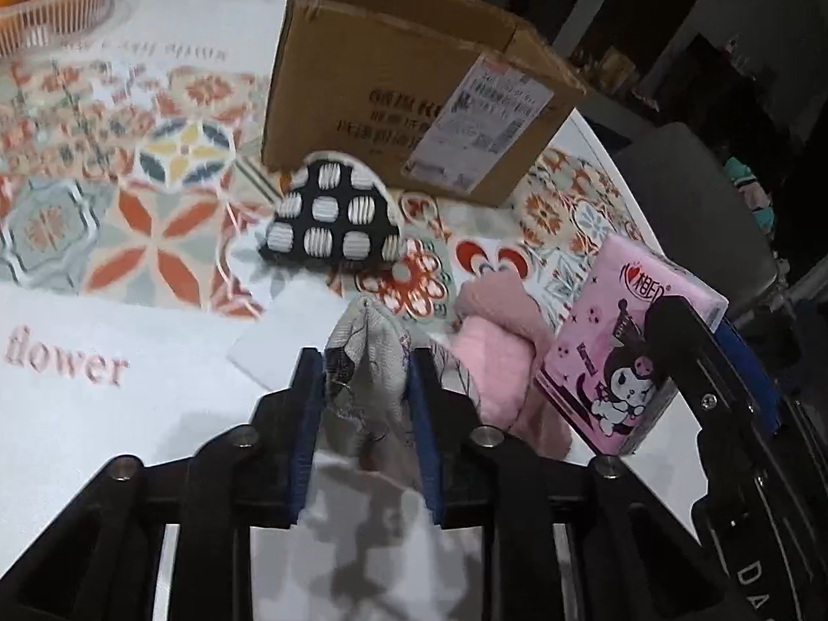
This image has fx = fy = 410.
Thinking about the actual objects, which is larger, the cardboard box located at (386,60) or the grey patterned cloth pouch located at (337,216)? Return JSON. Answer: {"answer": "cardboard box"}
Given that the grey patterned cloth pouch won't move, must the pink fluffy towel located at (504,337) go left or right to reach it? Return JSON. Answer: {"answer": "left"}
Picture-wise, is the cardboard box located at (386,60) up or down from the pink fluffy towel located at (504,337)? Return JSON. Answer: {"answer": "up"}
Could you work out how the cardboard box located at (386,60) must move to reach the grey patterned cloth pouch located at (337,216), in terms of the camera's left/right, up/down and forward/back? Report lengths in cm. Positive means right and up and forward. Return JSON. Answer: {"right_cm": -3.2, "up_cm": -10.4, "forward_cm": 1.3}
